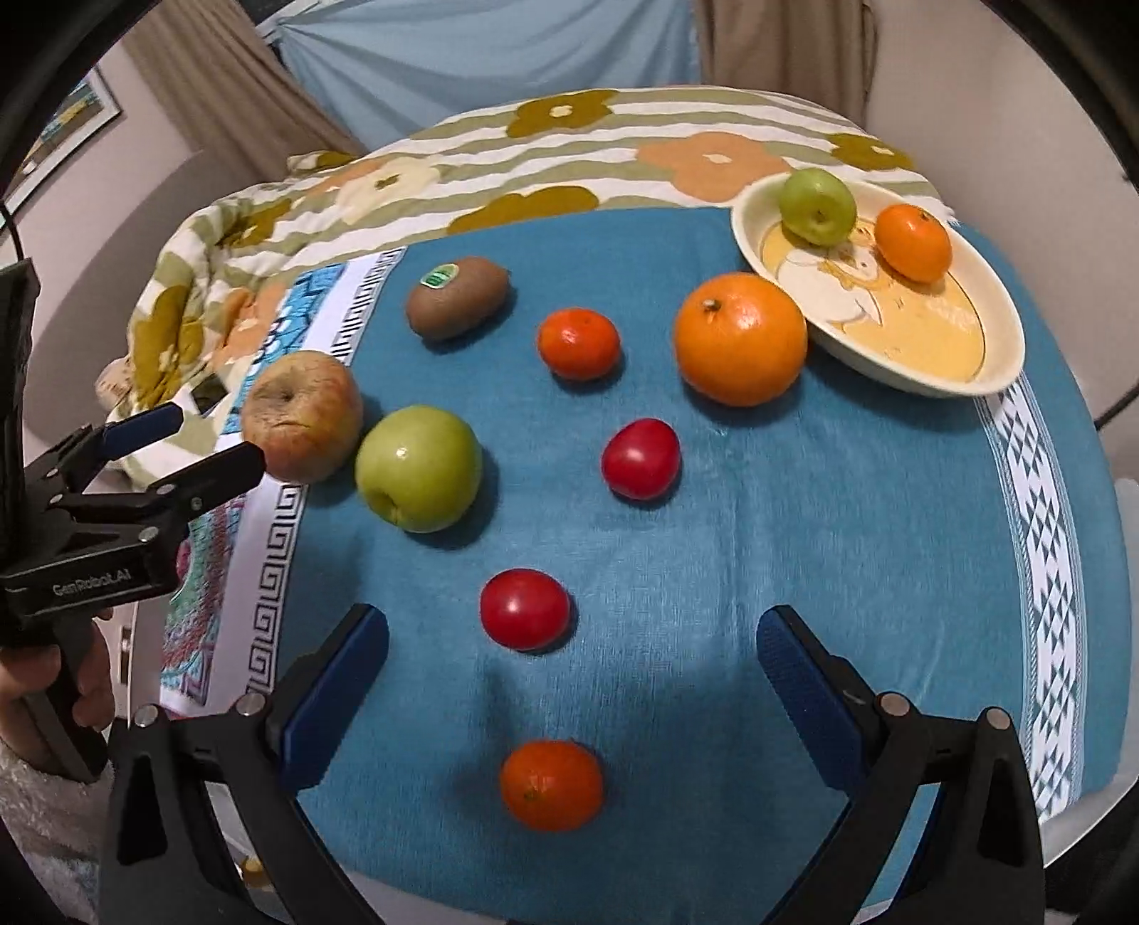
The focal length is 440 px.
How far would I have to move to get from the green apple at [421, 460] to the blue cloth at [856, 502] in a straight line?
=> 18.4 cm
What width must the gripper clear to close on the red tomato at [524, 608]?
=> 3.3 cm
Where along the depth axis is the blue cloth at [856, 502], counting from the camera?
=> 16.3 cm
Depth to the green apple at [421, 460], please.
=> 16.0 cm
